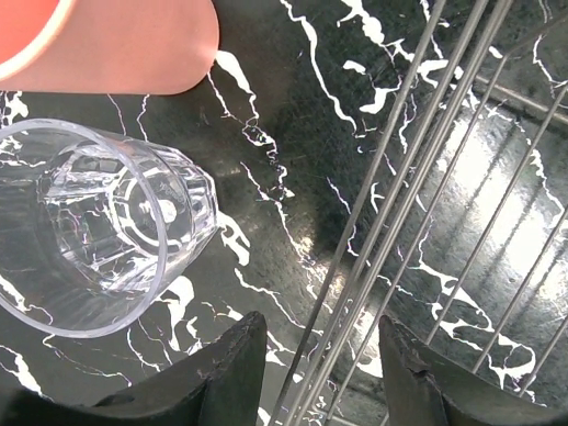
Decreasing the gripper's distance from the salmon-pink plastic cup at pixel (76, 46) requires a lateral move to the left.
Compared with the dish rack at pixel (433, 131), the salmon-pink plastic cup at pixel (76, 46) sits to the left in the photo.
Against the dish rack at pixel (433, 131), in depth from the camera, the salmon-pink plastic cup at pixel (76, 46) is closer.
